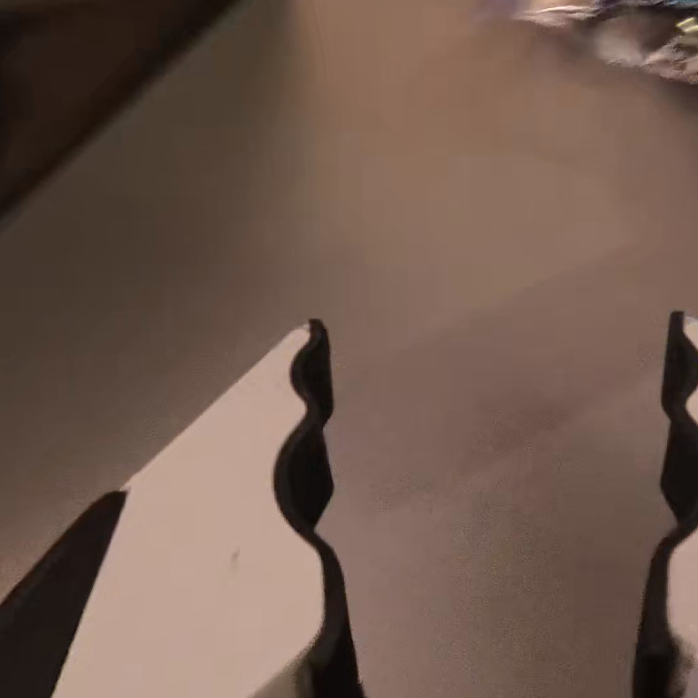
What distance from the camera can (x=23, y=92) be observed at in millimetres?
263

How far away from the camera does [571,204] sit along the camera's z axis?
0.277 metres

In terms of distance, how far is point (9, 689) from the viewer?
0.073 metres

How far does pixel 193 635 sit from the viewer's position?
0.245 ft

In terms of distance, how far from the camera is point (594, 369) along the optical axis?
256mm

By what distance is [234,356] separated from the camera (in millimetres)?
270
